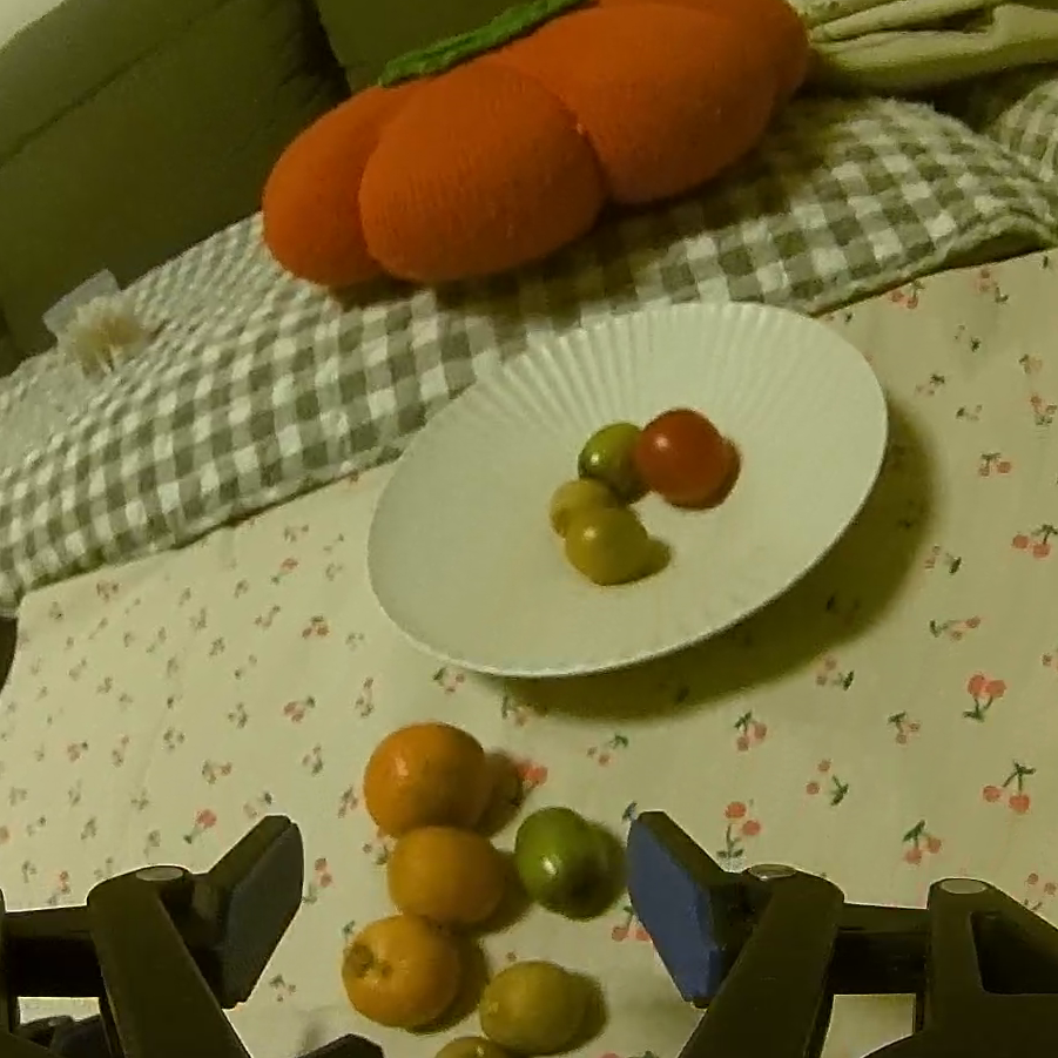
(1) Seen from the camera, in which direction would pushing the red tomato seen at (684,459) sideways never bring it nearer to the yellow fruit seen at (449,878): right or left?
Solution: right
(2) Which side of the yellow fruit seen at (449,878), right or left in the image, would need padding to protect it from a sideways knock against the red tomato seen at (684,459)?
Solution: right
